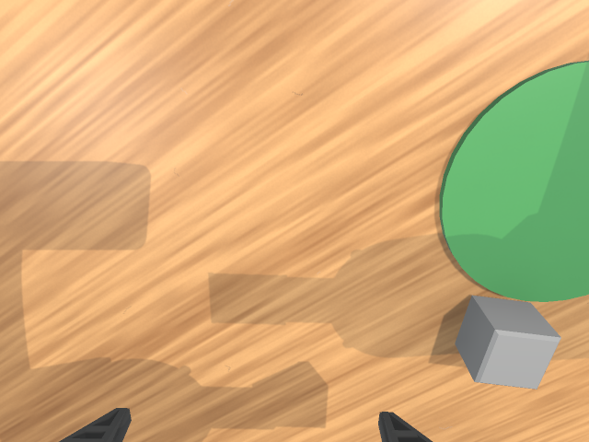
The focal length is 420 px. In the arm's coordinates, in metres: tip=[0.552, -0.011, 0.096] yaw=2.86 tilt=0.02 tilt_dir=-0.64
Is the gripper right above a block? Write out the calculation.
Block: pixel (505, 343)
Where the gripper would land: (267, 316)
Error right in the image: about 0.094 m
Error up in the image: about 0.009 m (measured parallel to the ground, though from here the point appears below the landing spot)
Image right, in the arm's axes = (cos(yaw), sin(yaw)) = (cos(2.86), sin(2.86)) = (-0.961, 0.278)
Image up, in the arm's axes = (-sin(yaw), cos(yaw)) = (-0.278, -0.961)
Move = error right * image right + error up * image up = 0.094 * (-0.961, 0.278) + 0.009 * (-0.278, -0.961) = (-0.093, 0.017) m
Goal = tip + move = (0.552, -0.011) + (-0.093, 0.017) = (0.459, 0.006) m
Length of the move = sqrt((-0.093)^2 + 0.017^2) = 0.095 m
Lined up (within 0.02 m)? 0.095 >= 0.02, so no
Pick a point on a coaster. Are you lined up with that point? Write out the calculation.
Coaster: pixel (525, 190)
Where the gripper would land: (267, 316)
Error right in the image: about 0.100 m
Error up in the image: about 0.063 m
Image right, in the arm's axes = (cos(yaw), sin(yaw)) = (cos(2.86), sin(2.86)) = (-0.961, 0.278)
Image up, in the arm's axes = (-sin(yaw), cos(yaw)) = (-0.278, -0.961)
Move = error right * image right + error up * image up = 0.100 * (-0.961, 0.278) + 0.063 * (-0.278, -0.961) = (-0.114, -0.033) m
Goal = tip + move = (0.552, -0.011) + (-0.114, -0.033) = (0.438, -0.044) m
Length of the move = sqrt((-0.114)^2 + (-0.033)^2) = 0.119 m
Lined up (within 0.02 m)? 0.119 >= 0.02, so no
